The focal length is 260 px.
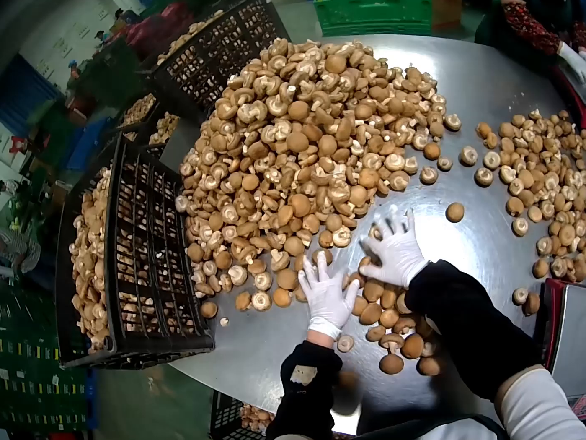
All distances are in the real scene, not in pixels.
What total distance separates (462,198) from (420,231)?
0.427 ft

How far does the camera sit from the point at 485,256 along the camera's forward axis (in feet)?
1.370

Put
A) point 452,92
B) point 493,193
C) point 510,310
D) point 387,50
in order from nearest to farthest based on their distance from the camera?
point 510,310 → point 493,193 → point 452,92 → point 387,50

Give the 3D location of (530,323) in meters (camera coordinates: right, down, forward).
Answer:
(0.495, 0.215, 0.334)

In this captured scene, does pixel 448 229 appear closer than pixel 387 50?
Yes

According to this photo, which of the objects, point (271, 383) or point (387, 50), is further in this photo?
point (387, 50)

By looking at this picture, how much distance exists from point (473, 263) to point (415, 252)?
15.5cm

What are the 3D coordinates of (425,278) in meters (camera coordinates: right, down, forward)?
(0.202, 0.090, 0.349)

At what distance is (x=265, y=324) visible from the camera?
1.780 feet

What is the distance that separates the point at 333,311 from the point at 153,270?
1.306 feet

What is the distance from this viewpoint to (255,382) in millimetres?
487

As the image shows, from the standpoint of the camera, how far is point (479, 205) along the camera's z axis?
461 mm

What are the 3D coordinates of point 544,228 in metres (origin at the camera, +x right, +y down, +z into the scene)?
(0.580, 0.013, 0.383)

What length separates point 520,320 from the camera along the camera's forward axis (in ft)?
1.132

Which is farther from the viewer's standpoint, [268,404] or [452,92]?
[452,92]

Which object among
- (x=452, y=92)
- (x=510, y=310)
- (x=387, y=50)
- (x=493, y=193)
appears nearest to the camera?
(x=510, y=310)

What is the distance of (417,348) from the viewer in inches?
14.75

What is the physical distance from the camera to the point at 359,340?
459 mm

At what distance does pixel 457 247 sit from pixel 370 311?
0.229 m

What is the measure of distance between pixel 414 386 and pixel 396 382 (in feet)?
0.128

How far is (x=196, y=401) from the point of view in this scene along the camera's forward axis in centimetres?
124.0

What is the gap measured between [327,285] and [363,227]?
157 mm

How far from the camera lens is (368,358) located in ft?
1.435
